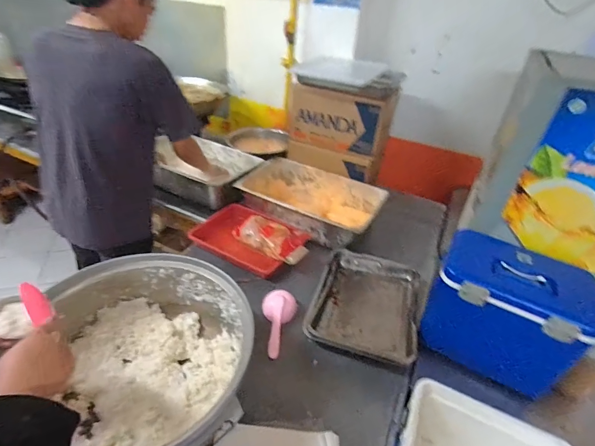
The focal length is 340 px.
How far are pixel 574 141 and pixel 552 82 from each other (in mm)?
136

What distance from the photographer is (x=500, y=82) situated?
5.225 ft

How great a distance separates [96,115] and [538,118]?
3.855 feet

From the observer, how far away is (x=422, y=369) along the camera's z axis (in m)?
0.93

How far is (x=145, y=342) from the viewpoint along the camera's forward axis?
0.84 m

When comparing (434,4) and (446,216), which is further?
(434,4)

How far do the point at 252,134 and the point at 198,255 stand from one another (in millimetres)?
736

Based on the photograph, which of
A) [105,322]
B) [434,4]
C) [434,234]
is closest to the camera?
[105,322]

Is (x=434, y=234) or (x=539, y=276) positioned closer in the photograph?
(x=539, y=276)

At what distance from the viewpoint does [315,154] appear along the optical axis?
4.670ft

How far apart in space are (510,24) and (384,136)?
2.291ft

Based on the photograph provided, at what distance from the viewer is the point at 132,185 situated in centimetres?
117.3

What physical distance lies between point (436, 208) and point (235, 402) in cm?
113.0

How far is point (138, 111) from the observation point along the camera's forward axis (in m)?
1.09

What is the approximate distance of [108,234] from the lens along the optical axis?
1175mm

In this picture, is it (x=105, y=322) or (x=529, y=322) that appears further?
(x=105, y=322)

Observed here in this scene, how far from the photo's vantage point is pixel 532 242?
859mm

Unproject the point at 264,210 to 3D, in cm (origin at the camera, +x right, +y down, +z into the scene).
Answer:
(-12.4, -4.9, 129.5)

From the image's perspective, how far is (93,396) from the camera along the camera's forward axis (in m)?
0.74

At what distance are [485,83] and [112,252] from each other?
1.80 metres

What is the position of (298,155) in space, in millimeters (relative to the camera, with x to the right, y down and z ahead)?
(5, -286, 1460)

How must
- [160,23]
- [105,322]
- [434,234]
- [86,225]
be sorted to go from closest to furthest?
[105,322], [86,225], [434,234], [160,23]

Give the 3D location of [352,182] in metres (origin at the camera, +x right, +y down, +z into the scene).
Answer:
(0.223, -0.164, 1.395)
